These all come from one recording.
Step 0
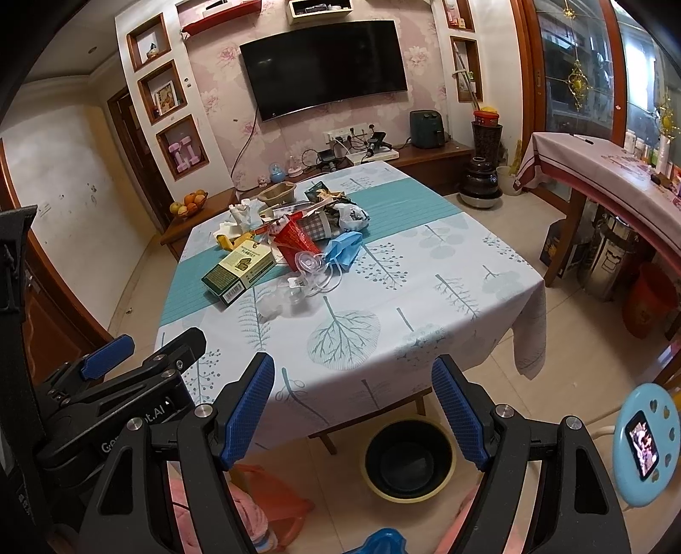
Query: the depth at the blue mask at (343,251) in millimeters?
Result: 463 mm from the camera.
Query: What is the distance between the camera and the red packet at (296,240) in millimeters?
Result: Roughly 427 mm.
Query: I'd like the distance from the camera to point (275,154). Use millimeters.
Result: I'd estimate 1848 mm.
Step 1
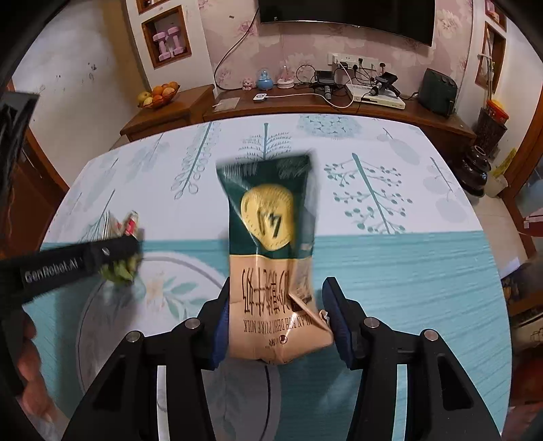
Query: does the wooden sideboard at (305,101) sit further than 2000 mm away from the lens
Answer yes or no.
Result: no
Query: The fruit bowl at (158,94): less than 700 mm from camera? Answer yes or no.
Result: no
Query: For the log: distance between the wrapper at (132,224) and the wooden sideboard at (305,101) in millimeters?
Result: Approximately 1162 mm.
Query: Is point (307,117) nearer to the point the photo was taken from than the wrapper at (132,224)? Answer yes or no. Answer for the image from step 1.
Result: no
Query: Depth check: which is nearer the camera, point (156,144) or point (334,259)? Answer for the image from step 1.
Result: Point (334,259) sits closer.
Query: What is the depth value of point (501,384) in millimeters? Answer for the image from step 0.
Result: The camera is 903 mm from point (501,384).
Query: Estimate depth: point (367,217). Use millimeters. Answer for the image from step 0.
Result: It's 497 mm away.
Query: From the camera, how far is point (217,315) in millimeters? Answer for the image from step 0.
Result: Estimated at 427 mm.
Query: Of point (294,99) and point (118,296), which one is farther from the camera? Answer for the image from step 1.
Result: Point (294,99) is deeper.
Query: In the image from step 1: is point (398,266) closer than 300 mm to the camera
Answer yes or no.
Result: yes
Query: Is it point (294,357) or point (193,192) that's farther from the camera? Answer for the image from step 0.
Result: Point (193,192) lies farther out.
